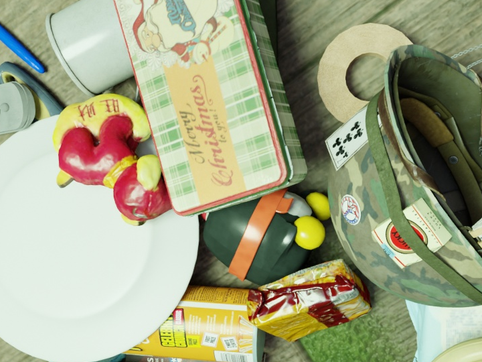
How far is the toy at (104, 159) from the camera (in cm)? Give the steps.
Endpoints: (124, 96), (125, 222)
Physical size ≈ 11.2 cm
Size in pixels = √((125 − 124)² + (222 − 96)²) = 126 px
Focal length ≈ 610 px
Depth = focal length × physical size / size in pixels = 610 × 11.2 / 126 = 54.2 cm
